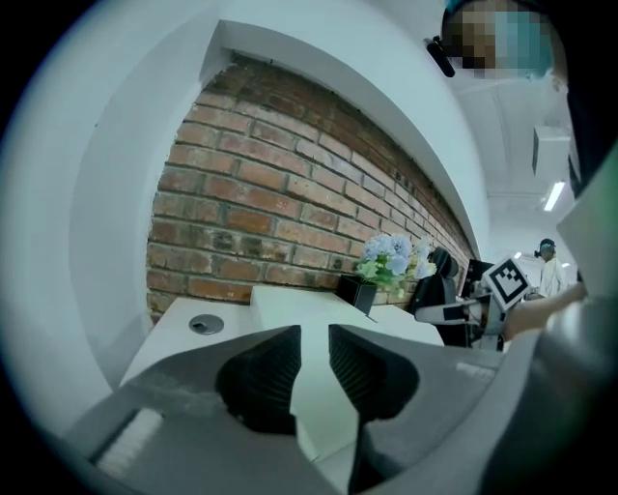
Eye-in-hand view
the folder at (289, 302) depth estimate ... 0.281 meters
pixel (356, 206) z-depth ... 0.445 meters
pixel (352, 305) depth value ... 0.382 meters
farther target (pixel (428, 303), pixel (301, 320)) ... pixel (428, 303)
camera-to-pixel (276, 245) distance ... 0.353 meters
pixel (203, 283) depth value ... 0.287 meters
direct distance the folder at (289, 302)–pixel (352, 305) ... 0.194 meters
